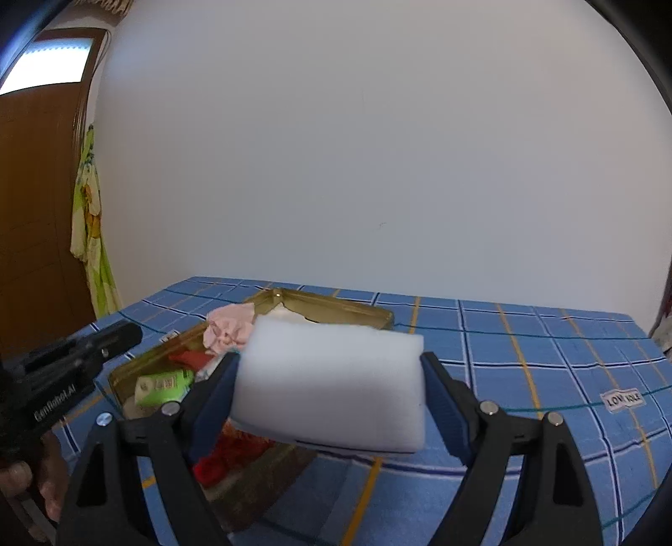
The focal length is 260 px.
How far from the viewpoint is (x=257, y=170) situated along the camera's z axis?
1.471 feet

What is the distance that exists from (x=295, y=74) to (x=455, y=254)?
0.431m

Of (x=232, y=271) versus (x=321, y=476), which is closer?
(x=321, y=476)

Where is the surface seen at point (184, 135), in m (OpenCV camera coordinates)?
(-0.337, -0.364, 0.465)

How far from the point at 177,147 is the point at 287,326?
62.1 cm

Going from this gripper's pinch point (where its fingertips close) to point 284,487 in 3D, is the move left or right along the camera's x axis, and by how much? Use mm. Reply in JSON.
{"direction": "left", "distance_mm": 29}

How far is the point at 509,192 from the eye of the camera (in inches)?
12.86

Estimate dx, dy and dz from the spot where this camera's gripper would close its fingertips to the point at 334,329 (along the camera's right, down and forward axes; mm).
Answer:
(3, -18, -10)

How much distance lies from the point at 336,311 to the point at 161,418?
26.4 centimetres

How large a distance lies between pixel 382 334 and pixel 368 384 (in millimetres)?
26

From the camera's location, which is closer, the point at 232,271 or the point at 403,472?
the point at 403,472

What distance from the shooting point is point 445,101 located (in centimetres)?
31.1

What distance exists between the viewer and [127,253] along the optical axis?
0.746m

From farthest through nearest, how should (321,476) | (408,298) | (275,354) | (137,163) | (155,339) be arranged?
(137,163)
(408,298)
(155,339)
(321,476)
(275,354)

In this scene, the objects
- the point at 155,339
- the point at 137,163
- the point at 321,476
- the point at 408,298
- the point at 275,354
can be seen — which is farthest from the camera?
the point at 137,163

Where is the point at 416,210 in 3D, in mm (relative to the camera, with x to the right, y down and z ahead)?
(151, -133, 402)

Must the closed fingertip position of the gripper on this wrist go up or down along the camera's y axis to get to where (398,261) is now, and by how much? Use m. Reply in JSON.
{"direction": "up", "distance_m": 0.085}

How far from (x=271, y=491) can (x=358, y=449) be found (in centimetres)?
8.9

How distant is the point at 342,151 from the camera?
0.405 m

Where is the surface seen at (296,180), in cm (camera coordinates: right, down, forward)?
(-5.6, -19.9, 44.3)

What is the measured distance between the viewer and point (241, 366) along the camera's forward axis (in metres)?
0.105

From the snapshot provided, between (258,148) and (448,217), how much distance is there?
36.6 cm

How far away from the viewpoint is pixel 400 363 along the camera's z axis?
10.5cm

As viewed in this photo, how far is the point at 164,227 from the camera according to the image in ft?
1.982

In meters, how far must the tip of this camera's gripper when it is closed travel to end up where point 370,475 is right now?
0.095

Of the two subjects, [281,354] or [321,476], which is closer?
[281,354]

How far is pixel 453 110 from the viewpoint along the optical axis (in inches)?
12.27
